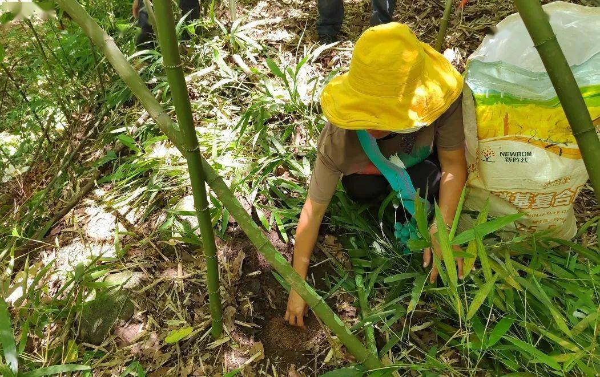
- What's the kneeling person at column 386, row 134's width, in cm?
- About 46.3 cm across.
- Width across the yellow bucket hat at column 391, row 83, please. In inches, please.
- Roughly 13.9 in.
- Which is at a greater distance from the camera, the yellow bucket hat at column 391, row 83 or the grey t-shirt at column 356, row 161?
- The more distant is the grey t-shirt.
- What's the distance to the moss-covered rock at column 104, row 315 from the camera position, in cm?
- Somewhere near 184.4 cm.
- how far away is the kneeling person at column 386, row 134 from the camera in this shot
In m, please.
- Approximately 1.642 m.
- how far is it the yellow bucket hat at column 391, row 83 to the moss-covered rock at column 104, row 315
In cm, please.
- Just about 116.9 cm.
